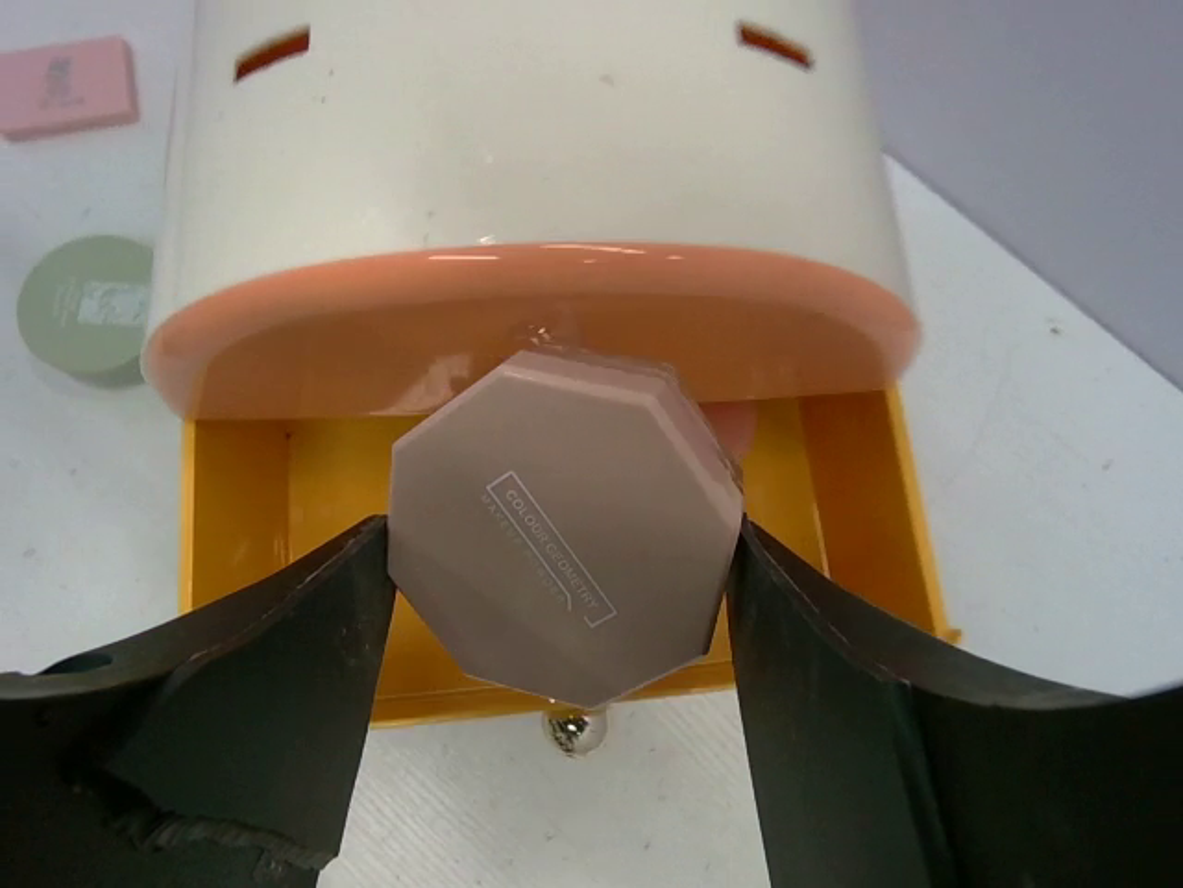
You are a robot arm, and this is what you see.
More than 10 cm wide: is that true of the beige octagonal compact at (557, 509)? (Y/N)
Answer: N
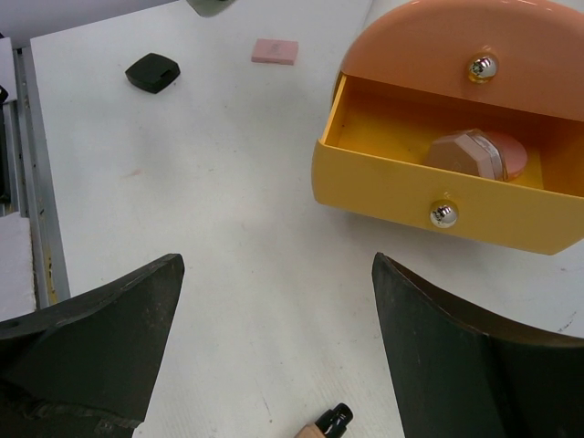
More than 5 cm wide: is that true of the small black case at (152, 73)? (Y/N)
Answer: Y
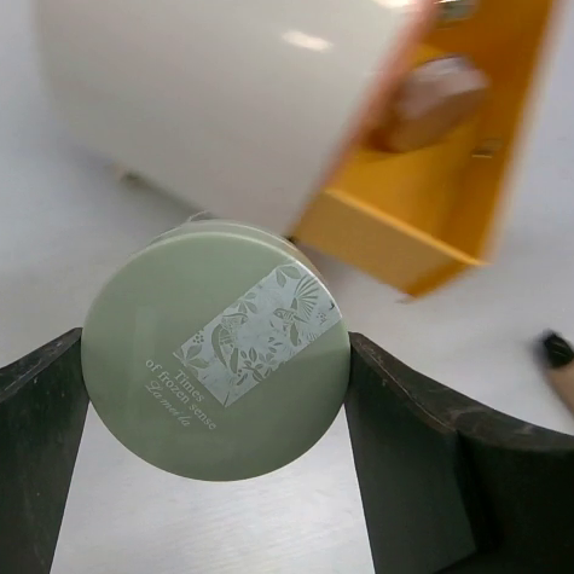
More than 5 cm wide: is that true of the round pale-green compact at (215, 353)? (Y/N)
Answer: Y
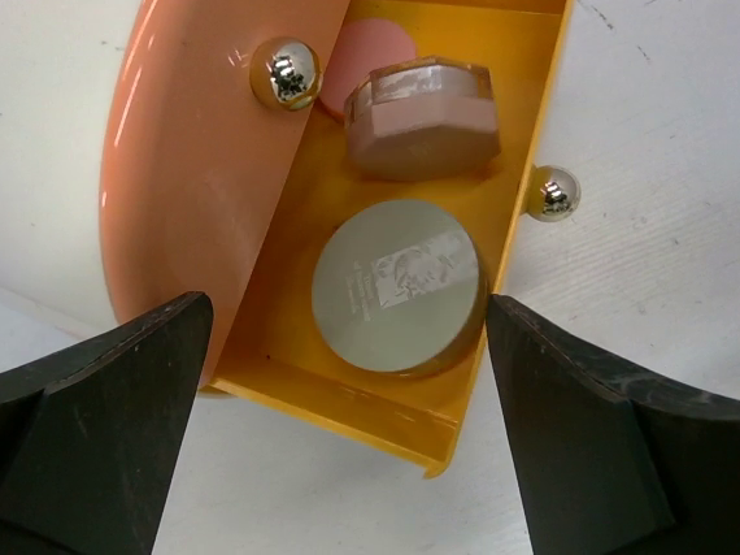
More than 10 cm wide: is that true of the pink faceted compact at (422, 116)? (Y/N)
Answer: N
